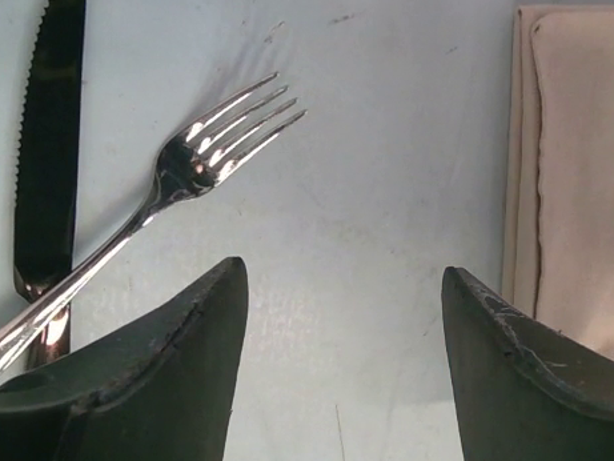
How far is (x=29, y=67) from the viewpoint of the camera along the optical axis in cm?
19.7

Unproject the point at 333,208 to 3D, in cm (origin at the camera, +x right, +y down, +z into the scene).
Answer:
(1.3, -1.0, 26.5)

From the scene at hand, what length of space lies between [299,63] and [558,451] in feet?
0.65

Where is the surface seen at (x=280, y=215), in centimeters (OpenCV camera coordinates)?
(-1.1, -0.7, 25.4)

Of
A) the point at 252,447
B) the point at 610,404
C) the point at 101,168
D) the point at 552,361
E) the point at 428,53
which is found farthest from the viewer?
the point at 252,447

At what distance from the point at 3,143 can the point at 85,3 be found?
0.06m

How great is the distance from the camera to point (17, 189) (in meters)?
0.21

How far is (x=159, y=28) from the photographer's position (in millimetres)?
211

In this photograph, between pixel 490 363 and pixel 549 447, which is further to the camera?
pixel 490 363

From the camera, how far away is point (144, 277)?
0.24 m

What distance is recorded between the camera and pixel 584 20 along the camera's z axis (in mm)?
292

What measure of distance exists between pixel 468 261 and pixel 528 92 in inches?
3.76

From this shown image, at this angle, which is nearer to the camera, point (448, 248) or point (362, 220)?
point (362, 220)

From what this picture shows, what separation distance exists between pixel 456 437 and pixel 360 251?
0.15 metres

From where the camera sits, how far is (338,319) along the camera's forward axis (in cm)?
28.4

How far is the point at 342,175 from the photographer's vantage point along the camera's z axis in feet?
0.85

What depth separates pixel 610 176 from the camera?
1.107 ft

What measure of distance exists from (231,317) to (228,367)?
0.035 feet

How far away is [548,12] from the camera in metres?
0.28

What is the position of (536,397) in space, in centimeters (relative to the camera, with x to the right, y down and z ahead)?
(3.0, 2.2, 7.3)

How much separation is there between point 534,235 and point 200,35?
21.6 cm

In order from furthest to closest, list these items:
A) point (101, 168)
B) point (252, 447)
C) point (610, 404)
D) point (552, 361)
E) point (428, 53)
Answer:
point (252, 447) > point (428, 53) > point (101, 168) > point (552, 361) > point (610, 404)

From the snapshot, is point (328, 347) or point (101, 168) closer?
point (101, 168)
